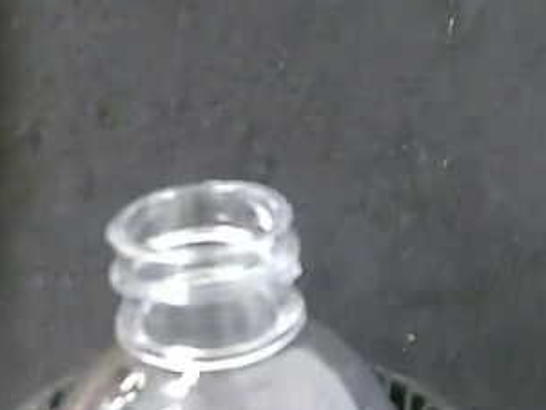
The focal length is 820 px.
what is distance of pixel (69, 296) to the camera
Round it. 18 cm.
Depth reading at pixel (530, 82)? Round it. 20 cm.
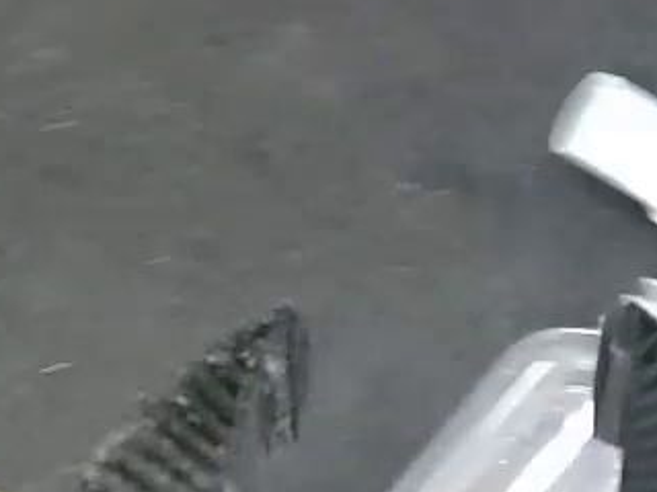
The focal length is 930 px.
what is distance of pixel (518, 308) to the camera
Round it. 20 cm.
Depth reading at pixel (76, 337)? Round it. 20 cm.
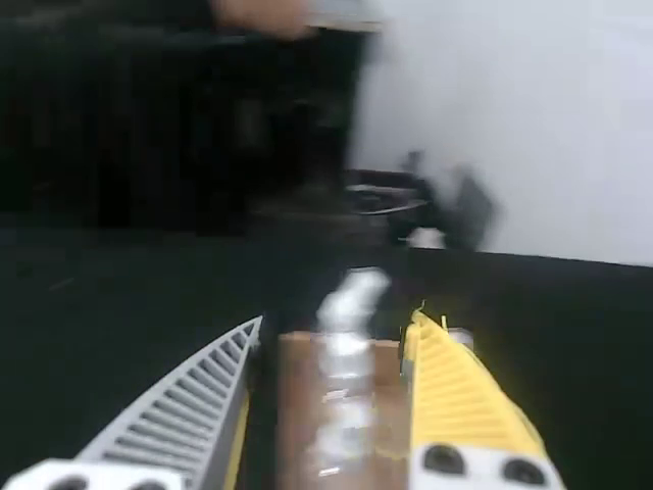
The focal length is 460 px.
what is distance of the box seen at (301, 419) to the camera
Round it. 36 cm.
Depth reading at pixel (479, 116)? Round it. 133 cm.
